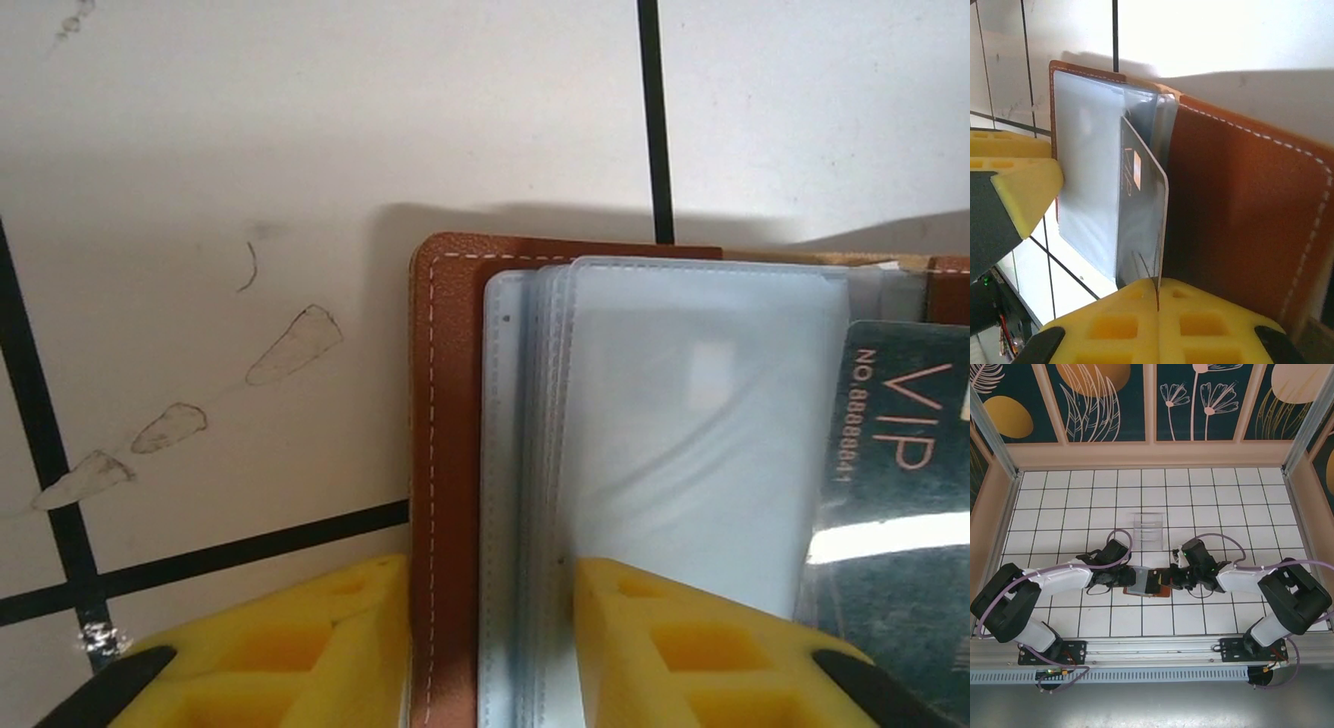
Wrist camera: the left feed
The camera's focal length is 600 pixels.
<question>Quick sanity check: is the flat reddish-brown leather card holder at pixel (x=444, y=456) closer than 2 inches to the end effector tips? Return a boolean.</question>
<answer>true</answer>
